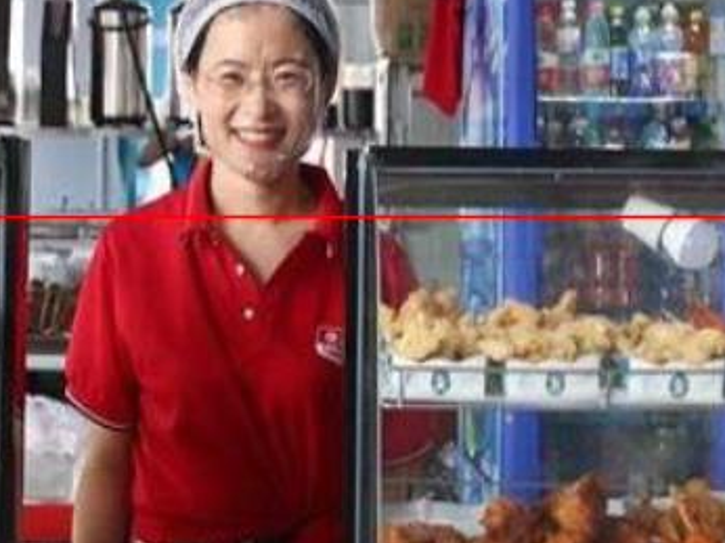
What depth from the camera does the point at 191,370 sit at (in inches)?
77.7

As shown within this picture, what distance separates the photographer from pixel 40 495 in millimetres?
3624

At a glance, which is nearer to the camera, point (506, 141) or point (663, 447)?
point (663, 447)

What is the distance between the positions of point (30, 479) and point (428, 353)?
2425 millimetres

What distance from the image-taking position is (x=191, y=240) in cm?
198

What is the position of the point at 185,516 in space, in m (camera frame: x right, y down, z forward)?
(-0.23, 0.32, 2.02)

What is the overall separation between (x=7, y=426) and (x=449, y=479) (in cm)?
50

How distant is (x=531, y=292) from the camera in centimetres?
169

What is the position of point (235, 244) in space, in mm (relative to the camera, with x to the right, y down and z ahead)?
(-163, -35, 1989)

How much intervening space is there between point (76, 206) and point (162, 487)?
3590mm

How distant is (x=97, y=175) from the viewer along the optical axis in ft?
18.2

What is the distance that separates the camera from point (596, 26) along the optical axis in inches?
191

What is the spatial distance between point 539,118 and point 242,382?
2967mm

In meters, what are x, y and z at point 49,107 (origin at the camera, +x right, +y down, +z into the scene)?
(-1.10, -0.58, 5.41)

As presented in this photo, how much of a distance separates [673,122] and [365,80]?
3307 millimetres

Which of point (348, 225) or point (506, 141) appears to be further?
point (506, 141)

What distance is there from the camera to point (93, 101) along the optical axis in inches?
213

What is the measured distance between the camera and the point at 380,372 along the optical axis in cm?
151

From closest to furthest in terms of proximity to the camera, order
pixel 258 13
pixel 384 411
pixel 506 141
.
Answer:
1. pixel 384 411
2. pixel 258 13
3. pixel 506 141

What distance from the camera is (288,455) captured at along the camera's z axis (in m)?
1.98

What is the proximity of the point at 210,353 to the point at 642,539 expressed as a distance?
2.03 feet

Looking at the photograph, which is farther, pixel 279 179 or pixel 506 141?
pixel 506 141

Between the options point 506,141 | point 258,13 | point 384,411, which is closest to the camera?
point 384,411
